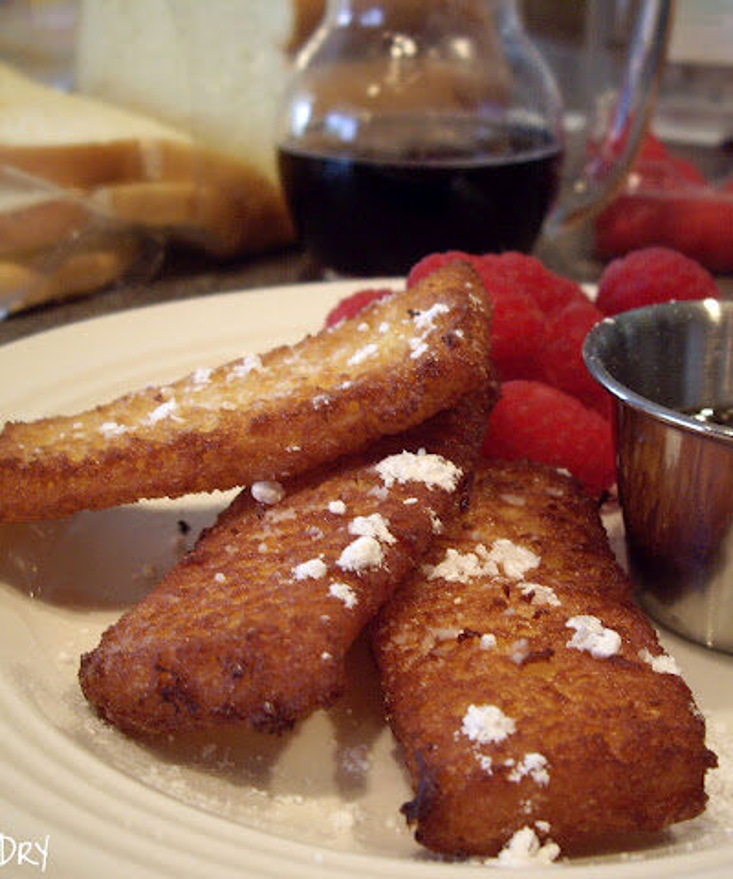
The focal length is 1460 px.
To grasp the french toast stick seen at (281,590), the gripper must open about 3.0 centimeters.
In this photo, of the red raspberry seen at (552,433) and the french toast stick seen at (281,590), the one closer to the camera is the french toast stick.
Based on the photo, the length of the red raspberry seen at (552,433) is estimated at 2.5 centimeters.
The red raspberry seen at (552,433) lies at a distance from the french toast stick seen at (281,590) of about 8.0 centimeters.
